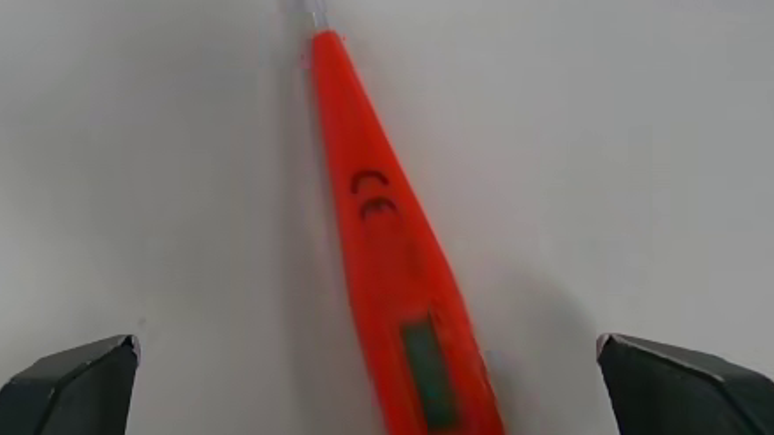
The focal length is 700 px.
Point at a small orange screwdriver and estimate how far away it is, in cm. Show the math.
Position in the image: (430, 365)
Edges: (358, 328), (459, 297)
Apparent size = √((459 − 358)² + (328 − 297)²) = 106 px
Real size ≈ 1.6 cm
Depth = focal length × real size ÷ apparent size = 700 × 1.6 ÷ 106 = 10.6 cm
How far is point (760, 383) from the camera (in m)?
0.075
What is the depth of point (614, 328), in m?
0.107
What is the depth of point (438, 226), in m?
0.111
